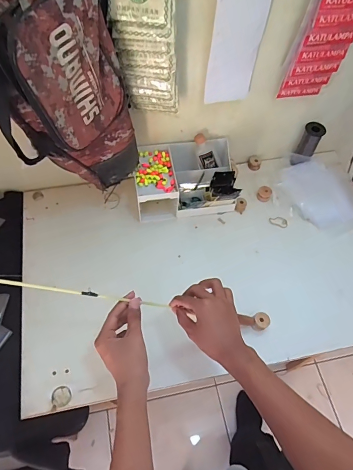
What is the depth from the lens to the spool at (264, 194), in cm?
86.9
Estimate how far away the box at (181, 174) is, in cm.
83.0
